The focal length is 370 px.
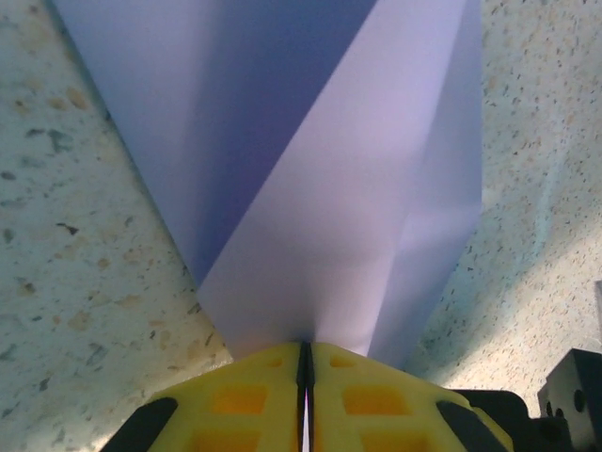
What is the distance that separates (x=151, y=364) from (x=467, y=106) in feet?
0.36

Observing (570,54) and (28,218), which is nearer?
(28,218)

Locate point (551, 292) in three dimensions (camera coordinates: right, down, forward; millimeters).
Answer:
(149, 40, 215)

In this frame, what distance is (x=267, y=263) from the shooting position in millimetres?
82

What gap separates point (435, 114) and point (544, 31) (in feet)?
0.21

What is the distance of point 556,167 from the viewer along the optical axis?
6.43 inches

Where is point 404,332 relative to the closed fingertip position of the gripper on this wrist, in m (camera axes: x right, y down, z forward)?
(0.037, 0.005, 0.040)

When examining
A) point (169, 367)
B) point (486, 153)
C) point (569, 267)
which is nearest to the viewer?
point (169, 367)

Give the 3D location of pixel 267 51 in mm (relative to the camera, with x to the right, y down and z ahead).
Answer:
(-6, -32, 67)

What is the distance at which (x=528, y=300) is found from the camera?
0.651ft

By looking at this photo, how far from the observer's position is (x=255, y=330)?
0.286 feet

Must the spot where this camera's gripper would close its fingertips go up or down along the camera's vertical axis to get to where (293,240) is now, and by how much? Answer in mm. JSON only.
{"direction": "up", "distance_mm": 31}

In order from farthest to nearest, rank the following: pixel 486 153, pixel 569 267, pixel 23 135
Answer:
pixel 569 267, pixel 486 153, pixel 23 135

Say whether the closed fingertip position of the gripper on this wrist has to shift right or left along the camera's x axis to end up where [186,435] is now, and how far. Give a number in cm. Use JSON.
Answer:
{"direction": "left", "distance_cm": 1.8}

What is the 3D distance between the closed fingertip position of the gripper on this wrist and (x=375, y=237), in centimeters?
3.6

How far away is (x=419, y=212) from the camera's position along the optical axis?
0.11m

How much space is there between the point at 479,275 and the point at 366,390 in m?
0.11

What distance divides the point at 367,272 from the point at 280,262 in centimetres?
2.7

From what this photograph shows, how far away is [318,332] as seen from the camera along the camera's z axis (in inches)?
3.71

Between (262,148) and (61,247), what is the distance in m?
0.04

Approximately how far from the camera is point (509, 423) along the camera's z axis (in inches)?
4.39

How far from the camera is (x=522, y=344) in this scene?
0.22 m

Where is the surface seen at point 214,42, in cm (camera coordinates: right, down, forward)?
(-1.5, -3.1, 6.2)

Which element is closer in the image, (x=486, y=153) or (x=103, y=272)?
(x=103, y=272)

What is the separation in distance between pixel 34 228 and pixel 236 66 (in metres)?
0.04

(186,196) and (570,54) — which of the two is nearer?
(186,196)

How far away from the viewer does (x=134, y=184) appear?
0.223 feet
